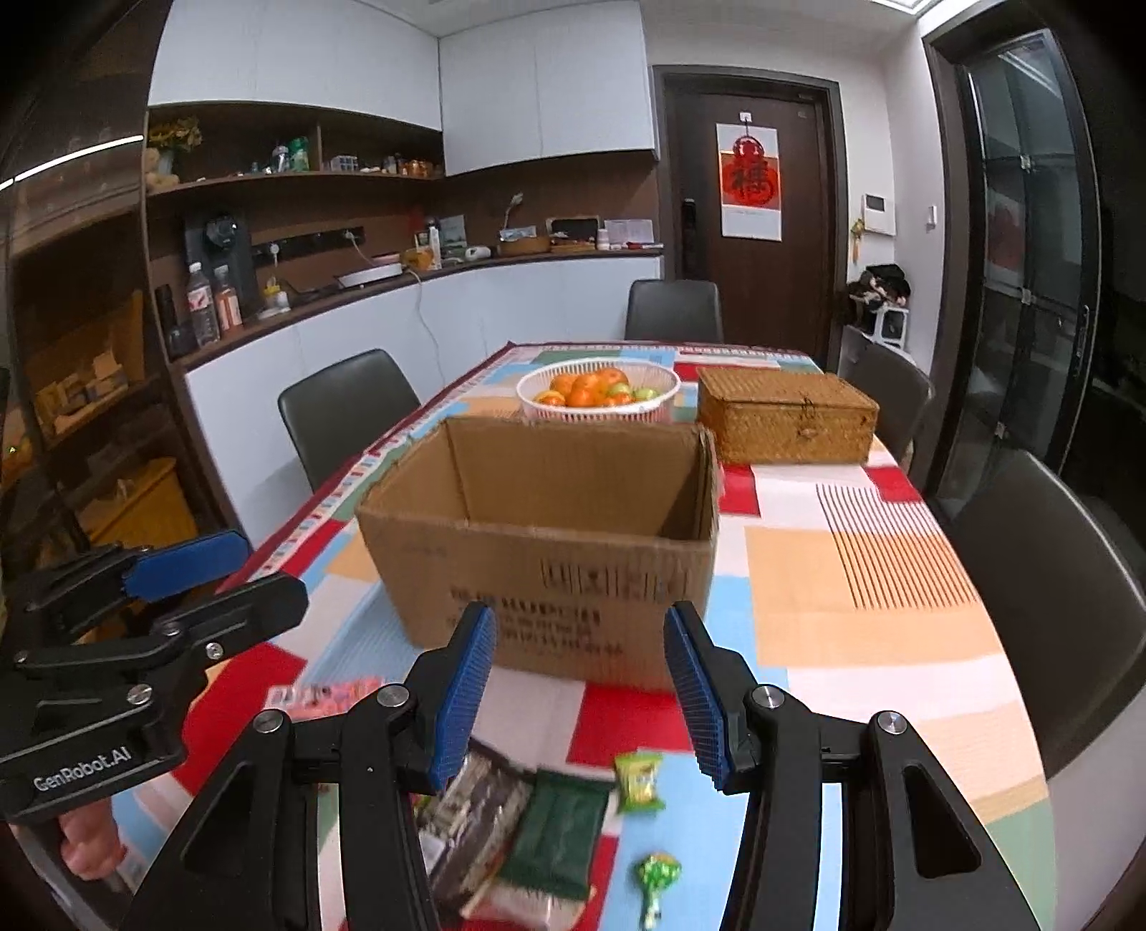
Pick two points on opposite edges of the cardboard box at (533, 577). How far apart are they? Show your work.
Actual size ≈ 20.0 cm
Opposite edges: (527, 669), (544, 419)
Size in pixels = √((544 − 527)² + (669 − 419)²) = 251 px
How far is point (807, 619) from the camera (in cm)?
34.4
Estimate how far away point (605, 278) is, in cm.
184.6
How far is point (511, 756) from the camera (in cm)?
26.5
